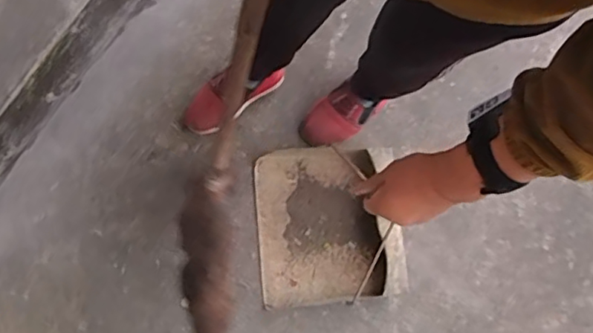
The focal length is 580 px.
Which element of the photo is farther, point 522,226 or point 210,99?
point 522,226

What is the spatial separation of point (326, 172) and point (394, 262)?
22.8 centimetres

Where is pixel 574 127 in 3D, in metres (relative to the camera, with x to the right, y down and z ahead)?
(0.184, -0.026, 0.383)

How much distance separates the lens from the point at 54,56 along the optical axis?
1.03 m

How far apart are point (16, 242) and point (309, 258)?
0.56 meters

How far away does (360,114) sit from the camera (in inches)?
46.45

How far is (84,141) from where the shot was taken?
3.754ft

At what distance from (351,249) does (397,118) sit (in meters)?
0.30

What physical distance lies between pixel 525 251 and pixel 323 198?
0.45m

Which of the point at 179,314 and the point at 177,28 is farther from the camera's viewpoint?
the point at 177,28

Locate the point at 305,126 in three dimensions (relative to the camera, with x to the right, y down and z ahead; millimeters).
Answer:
(18, -82, 1199)

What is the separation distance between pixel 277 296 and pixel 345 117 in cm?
38.0

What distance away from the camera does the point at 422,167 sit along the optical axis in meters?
0.56

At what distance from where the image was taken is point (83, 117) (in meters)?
1.15

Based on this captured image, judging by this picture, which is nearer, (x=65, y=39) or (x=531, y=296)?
(x=65, y=39)

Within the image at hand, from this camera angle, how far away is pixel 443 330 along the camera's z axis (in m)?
1.18

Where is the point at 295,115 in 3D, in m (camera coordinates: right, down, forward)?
(-0.002, -0.108, 1.235)

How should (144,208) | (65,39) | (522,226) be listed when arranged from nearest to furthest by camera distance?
(65,39) → (144,208) → (522,226)

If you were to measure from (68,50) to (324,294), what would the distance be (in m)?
0.67

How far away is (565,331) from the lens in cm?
119.0

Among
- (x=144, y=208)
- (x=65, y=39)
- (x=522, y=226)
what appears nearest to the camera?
(x=65, y=39)

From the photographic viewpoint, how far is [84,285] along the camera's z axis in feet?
3.59

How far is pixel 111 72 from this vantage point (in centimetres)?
118.0
